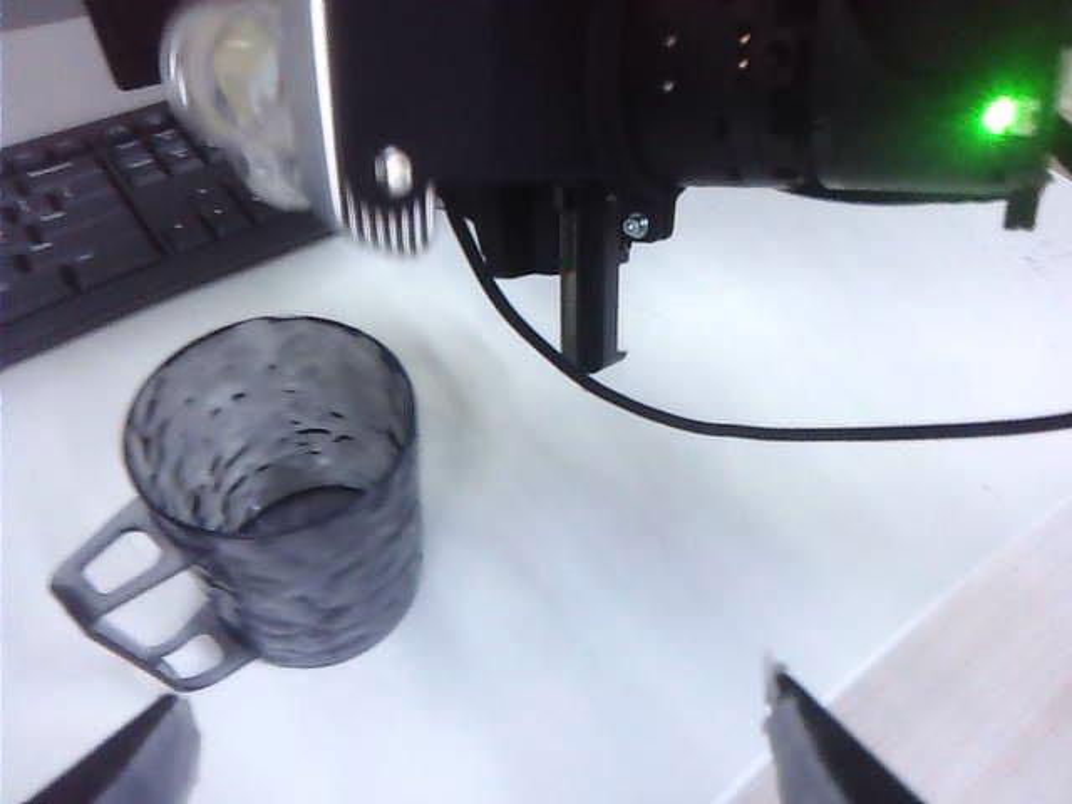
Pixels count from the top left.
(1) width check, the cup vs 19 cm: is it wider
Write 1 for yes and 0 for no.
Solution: 0
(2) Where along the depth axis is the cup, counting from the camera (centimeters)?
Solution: About 29.6 cm.
